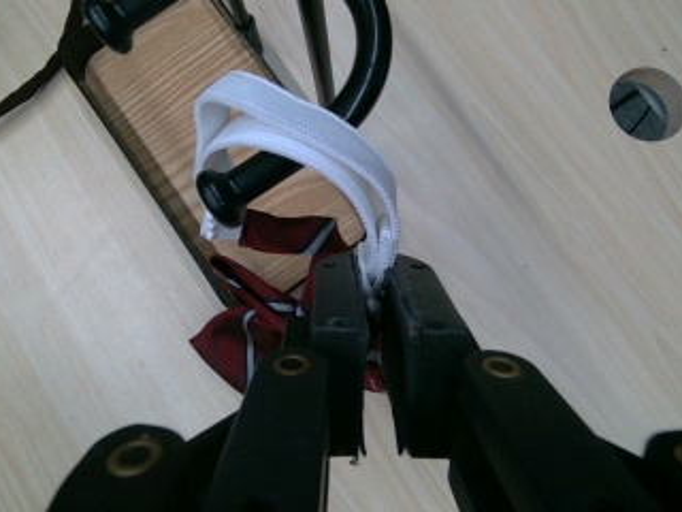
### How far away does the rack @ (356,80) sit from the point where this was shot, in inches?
3 in.

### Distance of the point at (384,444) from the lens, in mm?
274 mm.

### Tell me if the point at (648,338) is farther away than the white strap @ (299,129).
Yes.

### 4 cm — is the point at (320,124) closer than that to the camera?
No.

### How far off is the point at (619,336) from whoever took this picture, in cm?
28 cm.

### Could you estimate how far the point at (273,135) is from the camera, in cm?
8 cm.

